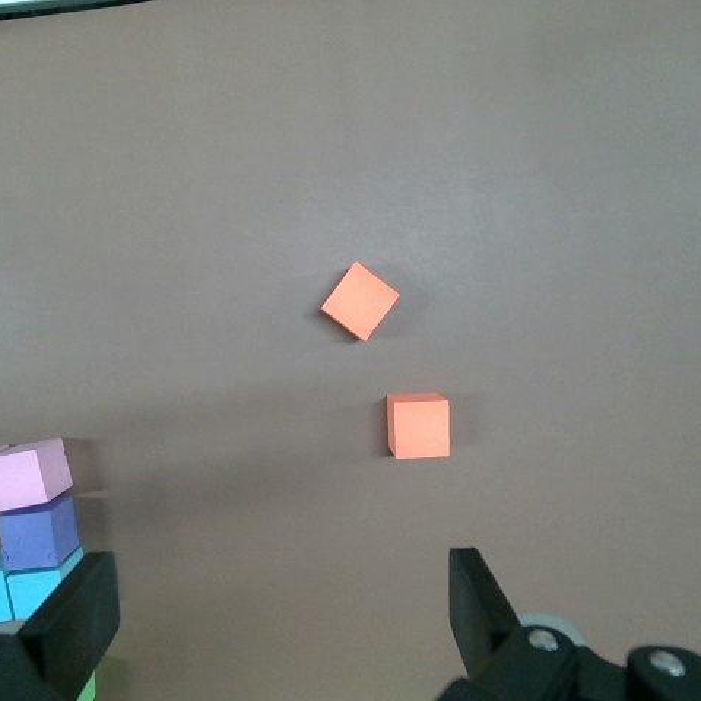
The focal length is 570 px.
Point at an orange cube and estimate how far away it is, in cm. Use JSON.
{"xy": [362, 298], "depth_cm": 60.0}
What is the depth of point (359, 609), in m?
0.69
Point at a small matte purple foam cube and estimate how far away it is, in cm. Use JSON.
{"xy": [37, 533], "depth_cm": 61.4}
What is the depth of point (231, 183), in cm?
64.7
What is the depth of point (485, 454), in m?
0.67
